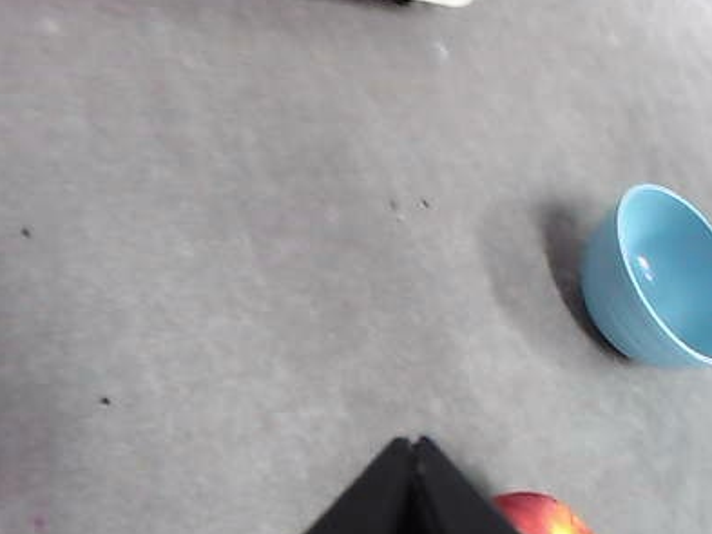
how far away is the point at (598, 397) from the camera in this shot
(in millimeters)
~474 millimeters
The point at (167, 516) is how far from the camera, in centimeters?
~30.7 centimeters
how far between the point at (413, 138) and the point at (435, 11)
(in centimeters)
~12.1 centimeters
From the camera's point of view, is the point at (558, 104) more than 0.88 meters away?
No
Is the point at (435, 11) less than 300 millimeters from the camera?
No
